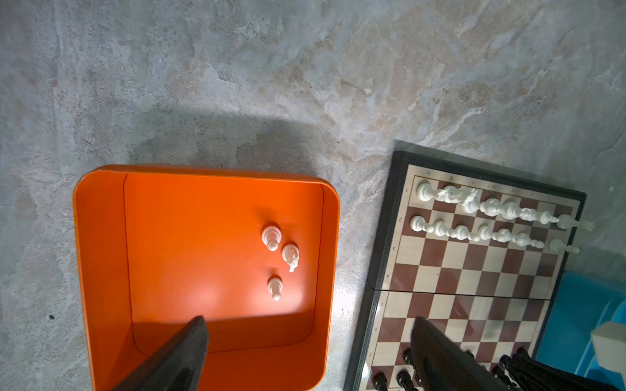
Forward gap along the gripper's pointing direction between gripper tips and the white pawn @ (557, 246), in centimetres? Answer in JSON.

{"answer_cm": 17.1}

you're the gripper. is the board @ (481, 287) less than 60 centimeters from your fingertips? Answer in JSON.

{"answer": true}

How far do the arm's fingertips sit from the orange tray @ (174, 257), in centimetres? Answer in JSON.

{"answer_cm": 17.5}

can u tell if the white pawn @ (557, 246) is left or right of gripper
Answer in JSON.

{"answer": "right"}

